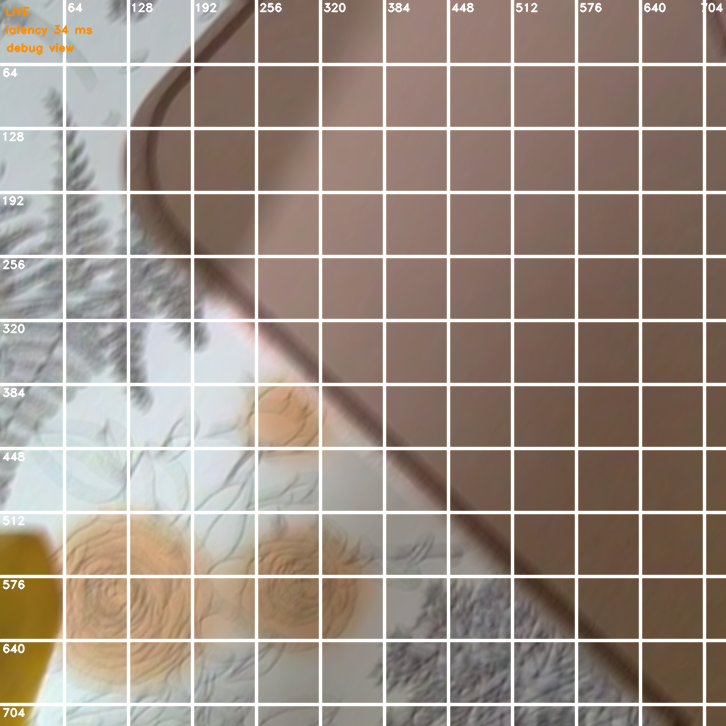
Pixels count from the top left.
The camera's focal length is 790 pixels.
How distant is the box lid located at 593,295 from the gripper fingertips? ~3.6 centimeters
